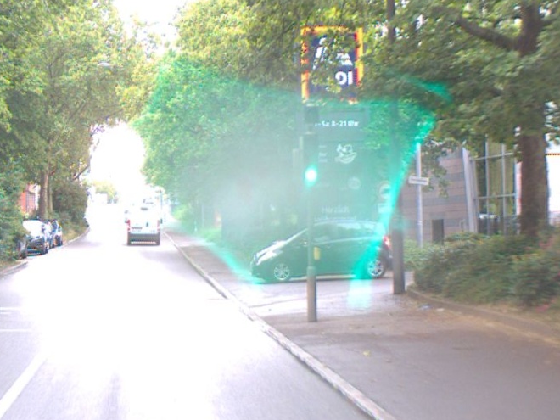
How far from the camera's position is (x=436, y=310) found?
23.8m

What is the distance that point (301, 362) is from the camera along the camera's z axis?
1640cm

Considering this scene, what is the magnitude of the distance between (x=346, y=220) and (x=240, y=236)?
29532 millimetres

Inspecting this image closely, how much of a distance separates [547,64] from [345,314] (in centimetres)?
564

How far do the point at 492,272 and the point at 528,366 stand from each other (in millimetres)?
8841

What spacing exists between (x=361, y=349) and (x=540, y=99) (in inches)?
267

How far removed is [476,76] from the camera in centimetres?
2366

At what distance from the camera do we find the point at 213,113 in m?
51.0

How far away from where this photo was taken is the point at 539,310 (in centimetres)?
2032

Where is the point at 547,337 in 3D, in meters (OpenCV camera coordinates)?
(3.45, 1.57, 18.07)

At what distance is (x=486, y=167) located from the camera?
46700 mm

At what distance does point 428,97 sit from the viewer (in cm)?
2378

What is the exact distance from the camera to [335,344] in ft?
61.7

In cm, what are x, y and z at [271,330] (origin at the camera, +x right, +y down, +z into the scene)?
(-13, 181, 2165)

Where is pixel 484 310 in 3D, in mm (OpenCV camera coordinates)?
(3195, 1513, 21873)

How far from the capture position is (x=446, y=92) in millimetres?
23631
